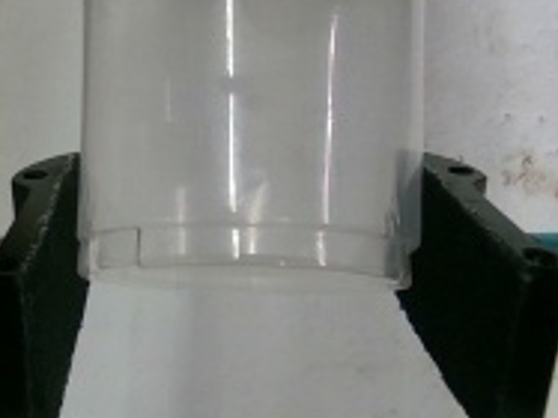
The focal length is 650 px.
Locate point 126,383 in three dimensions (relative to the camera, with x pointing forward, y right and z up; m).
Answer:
(0.189, -0.045, -0.051)

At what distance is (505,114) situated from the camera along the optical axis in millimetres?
223

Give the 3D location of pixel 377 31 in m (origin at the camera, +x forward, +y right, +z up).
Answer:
(0.082, 0.012, 0.022)

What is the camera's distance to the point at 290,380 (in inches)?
7.84

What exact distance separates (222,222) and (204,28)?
0.02 metres

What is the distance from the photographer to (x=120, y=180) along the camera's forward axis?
80 mm

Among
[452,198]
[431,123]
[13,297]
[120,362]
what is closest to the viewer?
[13,297]

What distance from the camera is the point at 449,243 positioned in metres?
0.09

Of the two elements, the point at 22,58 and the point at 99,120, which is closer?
the point at 99,120

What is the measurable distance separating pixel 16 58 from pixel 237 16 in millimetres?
142

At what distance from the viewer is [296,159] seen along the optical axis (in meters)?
0.08

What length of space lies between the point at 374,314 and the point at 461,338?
116mm

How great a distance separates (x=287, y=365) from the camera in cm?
19.9

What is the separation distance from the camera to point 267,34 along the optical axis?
7.7cm

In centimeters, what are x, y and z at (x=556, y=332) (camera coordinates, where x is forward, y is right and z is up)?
(8.0, 3.1, -1.4)

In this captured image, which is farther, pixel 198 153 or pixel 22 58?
pixel 22 58

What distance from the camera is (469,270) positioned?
3.45 inches

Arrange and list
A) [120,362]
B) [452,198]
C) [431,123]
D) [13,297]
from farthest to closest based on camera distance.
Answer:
[431,123] → [120,362] → [452,198] → [13,297]

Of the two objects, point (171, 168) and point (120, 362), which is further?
point (120, 362)

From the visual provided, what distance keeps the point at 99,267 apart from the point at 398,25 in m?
0.05

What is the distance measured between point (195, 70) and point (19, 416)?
4.7cm

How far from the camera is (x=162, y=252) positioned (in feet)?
0.26

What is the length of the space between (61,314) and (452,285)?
0.174 feet
